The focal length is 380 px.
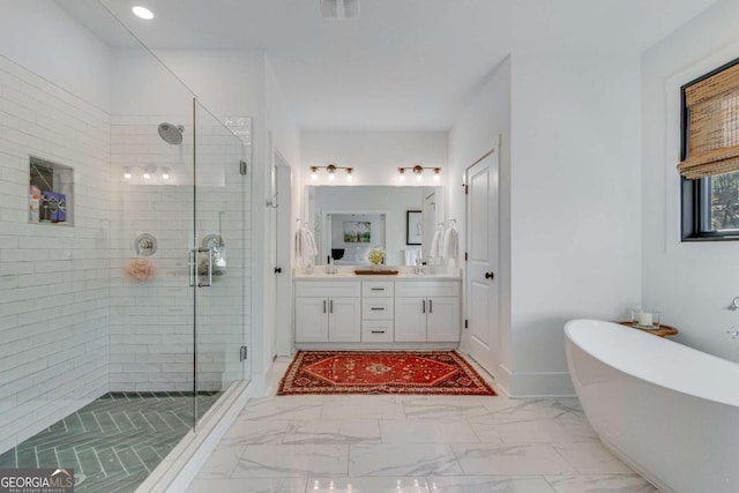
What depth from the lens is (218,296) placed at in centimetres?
278

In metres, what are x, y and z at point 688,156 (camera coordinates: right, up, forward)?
(2.11, 0.60, 2.51)

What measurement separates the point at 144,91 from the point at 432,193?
3.18 m

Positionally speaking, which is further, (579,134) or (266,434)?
(579,134)

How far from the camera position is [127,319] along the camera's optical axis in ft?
8.55

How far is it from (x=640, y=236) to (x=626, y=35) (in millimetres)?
1426

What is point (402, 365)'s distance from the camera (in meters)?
3.64

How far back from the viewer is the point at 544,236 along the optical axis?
2.85 meters

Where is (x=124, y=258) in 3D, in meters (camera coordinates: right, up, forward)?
(-1.65, -0.08, 2.55)

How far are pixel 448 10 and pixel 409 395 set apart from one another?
2.67 meters

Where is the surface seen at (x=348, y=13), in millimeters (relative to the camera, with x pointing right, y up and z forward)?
(-116, 1265, 2059)

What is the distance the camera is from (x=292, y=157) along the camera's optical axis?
4.13 metres

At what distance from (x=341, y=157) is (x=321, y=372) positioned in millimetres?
2577

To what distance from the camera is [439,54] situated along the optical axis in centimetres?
287

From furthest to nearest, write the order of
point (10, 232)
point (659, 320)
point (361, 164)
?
point (361, 164) → point (659, 320) → point (10, 232)

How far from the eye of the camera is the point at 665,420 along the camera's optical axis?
61.7 inches

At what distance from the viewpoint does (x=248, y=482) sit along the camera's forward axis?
1833 mm

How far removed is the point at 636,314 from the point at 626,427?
3.72 ft

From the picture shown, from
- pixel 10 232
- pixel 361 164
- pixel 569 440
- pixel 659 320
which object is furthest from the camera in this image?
pixel 361 164

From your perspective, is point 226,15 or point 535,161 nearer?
point 226,15

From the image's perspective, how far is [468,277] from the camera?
392cm

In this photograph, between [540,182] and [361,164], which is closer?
[540,182]

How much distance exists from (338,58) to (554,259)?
2.24 metres
